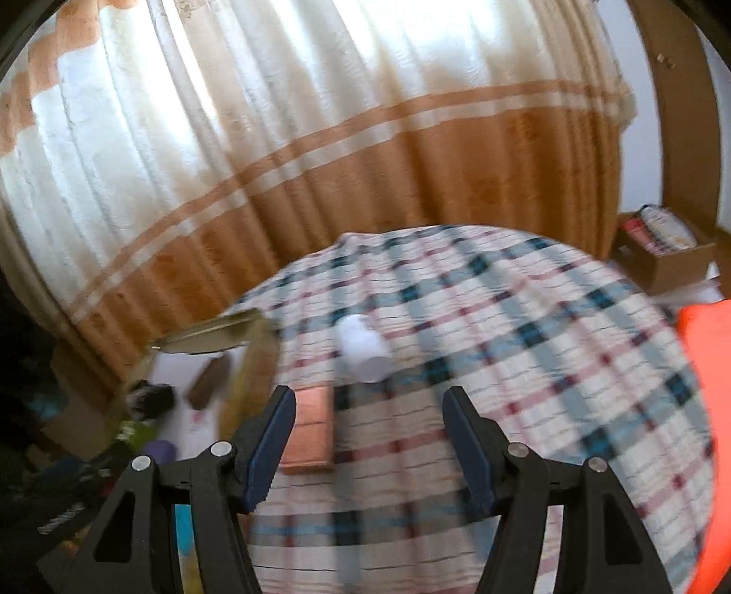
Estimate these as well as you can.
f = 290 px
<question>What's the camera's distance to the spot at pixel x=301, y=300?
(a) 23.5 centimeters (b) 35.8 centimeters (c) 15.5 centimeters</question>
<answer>b</answer>
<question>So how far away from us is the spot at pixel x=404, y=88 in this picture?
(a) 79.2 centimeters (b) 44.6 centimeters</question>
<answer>b</answer>
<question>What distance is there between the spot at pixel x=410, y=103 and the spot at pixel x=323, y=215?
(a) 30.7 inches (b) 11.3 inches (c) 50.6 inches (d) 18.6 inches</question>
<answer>b</answer>
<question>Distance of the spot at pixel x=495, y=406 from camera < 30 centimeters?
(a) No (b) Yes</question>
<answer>b</answer>
